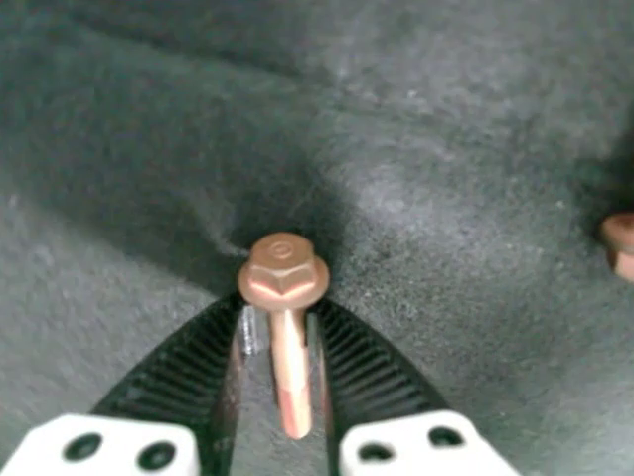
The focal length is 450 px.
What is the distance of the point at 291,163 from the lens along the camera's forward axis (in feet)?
0.341

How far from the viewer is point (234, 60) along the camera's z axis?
9.3cm

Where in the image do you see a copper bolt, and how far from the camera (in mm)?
(286, 347), 119 mm

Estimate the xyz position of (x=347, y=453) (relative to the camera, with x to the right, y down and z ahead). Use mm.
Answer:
(5, 34, 73)

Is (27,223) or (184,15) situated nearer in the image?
(184,15)

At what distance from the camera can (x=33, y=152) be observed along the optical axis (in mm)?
108

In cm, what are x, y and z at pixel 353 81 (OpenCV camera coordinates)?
(0.7, -3.2, 9.3)

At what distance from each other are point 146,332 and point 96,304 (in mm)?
17

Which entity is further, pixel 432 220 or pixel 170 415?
pixel 432 220

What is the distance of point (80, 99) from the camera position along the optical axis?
0.100 m

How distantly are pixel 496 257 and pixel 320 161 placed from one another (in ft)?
0.164

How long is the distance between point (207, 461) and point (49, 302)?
0.283 feet

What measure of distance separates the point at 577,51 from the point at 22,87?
116 mm

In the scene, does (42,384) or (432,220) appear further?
(42,384)

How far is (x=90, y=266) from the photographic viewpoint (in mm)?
126

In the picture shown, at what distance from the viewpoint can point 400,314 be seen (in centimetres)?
12.6

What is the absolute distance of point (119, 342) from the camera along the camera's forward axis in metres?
0.143

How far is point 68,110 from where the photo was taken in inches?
3.99
